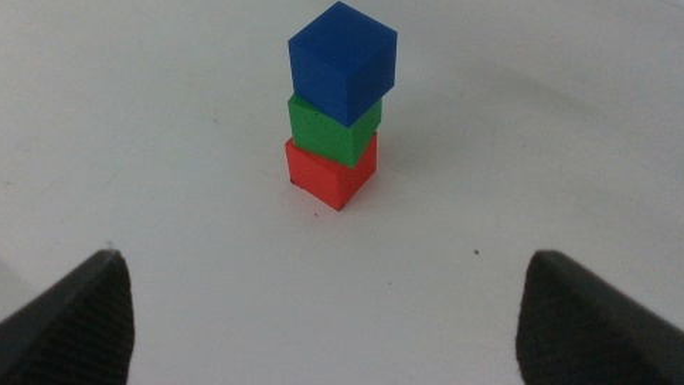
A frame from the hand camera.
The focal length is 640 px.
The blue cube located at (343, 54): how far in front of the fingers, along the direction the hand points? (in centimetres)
28.0 centimetres
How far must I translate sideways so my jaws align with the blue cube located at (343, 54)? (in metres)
0.024 metres right
